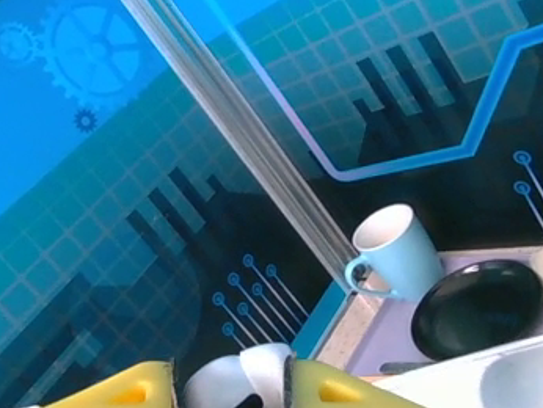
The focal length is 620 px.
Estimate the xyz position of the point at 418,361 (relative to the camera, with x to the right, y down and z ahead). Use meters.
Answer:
(0.161, 0.174, 0.705)

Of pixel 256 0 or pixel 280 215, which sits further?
pixel 280 215

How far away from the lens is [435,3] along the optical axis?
61.6 cm

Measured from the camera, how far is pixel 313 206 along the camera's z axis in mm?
930

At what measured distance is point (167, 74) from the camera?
831 millimetres

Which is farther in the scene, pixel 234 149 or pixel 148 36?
pixel 234 149

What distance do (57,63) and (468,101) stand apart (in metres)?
0.483

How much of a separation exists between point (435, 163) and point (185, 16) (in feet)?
1.248

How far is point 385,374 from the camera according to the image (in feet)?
2.367

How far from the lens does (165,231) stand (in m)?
0.803

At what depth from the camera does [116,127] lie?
2.541 ft

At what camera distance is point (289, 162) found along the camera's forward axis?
906 mm

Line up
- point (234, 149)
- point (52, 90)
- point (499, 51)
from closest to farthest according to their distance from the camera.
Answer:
1. point (499, 51)
2. point (52, 90)
3. point (234, 149)

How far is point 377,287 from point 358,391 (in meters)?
0.772

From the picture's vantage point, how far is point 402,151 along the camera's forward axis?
2.543 feet

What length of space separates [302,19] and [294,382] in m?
0.680

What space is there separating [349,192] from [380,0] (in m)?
0.308

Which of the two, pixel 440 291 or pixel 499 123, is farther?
pixel 440 291

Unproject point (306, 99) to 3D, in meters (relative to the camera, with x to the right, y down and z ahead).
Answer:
(0.045, -0.137, 0.805)

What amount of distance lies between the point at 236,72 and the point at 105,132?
0.202m

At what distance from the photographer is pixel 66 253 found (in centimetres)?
71.4

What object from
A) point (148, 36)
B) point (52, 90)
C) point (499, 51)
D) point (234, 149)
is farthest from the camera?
point (234, 149)

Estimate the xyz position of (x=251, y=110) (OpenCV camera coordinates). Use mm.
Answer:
(-29, -134, 873)
